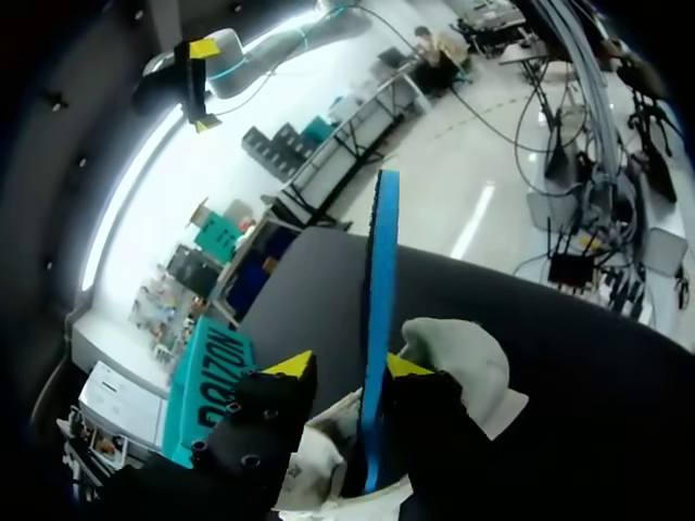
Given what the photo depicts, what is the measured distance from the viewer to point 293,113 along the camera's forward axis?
252.4cm

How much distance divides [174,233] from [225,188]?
35.55 inches

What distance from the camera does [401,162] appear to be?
7.714 feet

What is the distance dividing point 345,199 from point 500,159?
1.968m

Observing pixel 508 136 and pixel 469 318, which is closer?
pixel 469 318

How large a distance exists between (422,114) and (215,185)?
3.133 meters

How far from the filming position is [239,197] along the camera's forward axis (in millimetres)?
2605

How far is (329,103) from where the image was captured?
8.673 ft

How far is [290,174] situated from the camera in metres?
2.397

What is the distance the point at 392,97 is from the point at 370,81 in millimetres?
557

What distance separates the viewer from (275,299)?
61.9 centimetres

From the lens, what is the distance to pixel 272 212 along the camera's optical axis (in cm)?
226.3

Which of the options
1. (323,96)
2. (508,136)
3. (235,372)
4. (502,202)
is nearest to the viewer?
(235,372)

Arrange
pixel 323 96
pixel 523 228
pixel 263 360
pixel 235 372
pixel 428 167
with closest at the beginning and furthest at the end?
pixel 235 372, pixel 263 360, pixel 523 228, pixel 428 167, pixel 323 96

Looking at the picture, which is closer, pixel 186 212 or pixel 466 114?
pixel 466 114

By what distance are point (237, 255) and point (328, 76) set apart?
2.833 meters

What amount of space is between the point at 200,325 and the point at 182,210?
2.669 metres

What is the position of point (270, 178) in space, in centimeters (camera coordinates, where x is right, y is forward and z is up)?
(-100.8, 271.7, 114.4)

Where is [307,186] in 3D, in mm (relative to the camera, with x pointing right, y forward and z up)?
(-550, 2949, 1088)

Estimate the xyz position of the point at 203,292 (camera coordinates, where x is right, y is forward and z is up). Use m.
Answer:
(-1.596, 2.160, -0.288)

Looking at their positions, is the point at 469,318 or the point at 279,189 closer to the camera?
the point at 469,318

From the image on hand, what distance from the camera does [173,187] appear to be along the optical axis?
2.170 meters

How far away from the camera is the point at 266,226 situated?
2636mm
